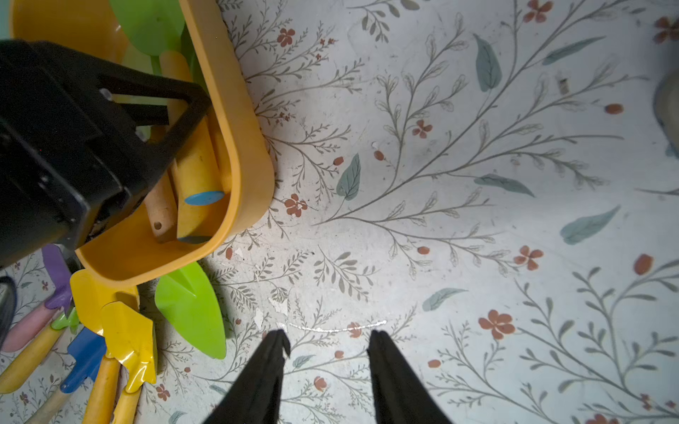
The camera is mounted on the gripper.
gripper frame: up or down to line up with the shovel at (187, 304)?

Move down.

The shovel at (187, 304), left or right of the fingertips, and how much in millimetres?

Roughly 142 millimeters to the left.

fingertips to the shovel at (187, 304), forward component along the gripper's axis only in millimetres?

That'd be 109 millimeters.

